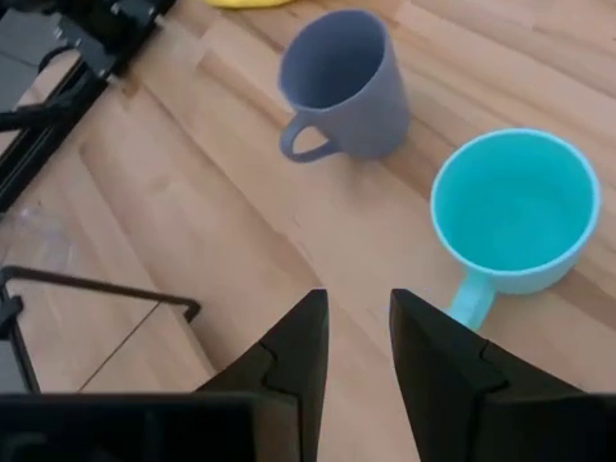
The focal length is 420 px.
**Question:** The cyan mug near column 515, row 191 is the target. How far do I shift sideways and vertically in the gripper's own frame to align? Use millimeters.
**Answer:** 122 millimeters to the right; 20 millimeters down.

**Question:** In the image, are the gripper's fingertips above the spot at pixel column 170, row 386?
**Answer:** Yes.

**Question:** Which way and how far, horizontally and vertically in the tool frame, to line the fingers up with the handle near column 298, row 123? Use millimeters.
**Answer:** 33 millimeters to the left; 22 millimeters up.

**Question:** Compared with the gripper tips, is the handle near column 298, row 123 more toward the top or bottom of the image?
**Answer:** Top.

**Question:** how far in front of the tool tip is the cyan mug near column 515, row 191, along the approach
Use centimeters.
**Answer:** 19.1 centimeters.

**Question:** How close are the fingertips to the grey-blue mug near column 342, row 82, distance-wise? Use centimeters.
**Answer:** 30.9 centimeters.

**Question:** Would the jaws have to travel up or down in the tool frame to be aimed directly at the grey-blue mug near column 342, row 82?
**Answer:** Up.

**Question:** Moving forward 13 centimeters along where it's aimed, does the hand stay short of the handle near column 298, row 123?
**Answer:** Yes.

